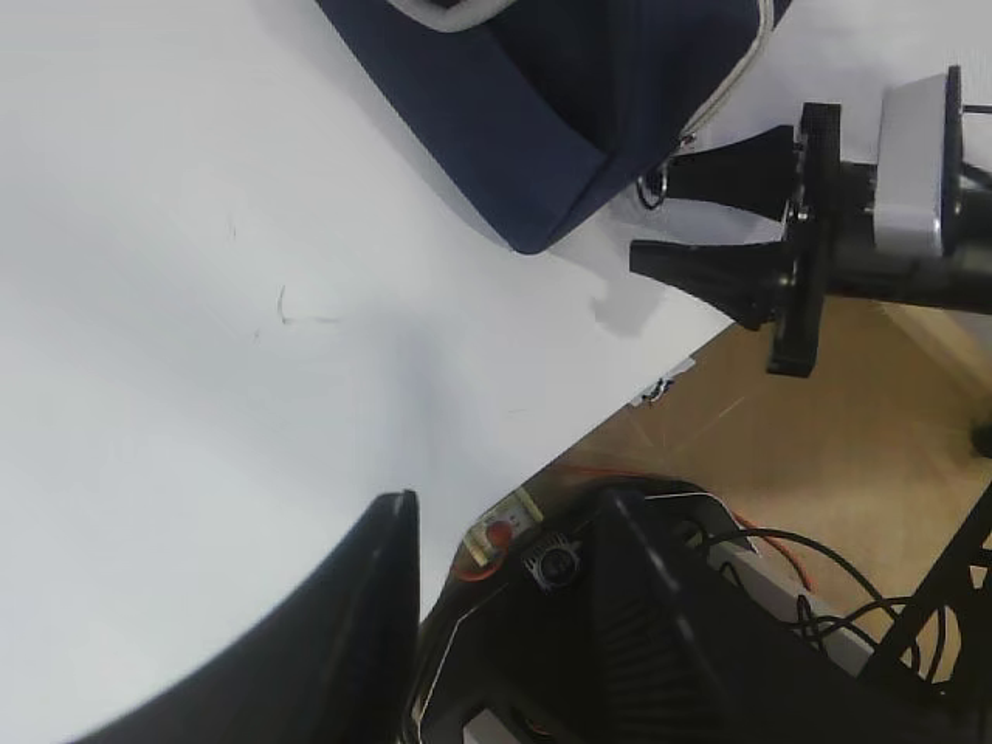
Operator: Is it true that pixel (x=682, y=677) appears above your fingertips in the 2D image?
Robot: No.
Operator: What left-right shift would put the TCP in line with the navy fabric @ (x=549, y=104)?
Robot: From here, 1.9cm to the right.
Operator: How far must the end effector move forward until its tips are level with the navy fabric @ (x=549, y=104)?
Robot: Looks like 24.9cm.
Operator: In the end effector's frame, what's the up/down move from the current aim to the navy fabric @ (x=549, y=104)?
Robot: 5.2cm up in the wrist view.
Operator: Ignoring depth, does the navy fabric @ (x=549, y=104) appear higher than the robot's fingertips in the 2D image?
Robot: Yes.
